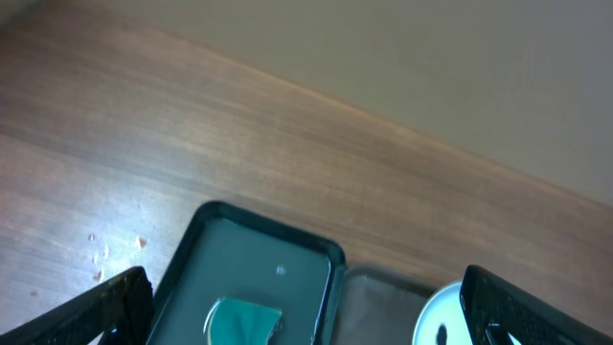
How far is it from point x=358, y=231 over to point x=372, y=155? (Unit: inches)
roughly 5.3 in
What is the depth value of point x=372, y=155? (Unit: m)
roughly 0.508 m
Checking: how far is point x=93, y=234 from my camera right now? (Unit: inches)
roughly 14.2 in
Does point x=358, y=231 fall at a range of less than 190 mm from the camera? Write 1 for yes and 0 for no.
0
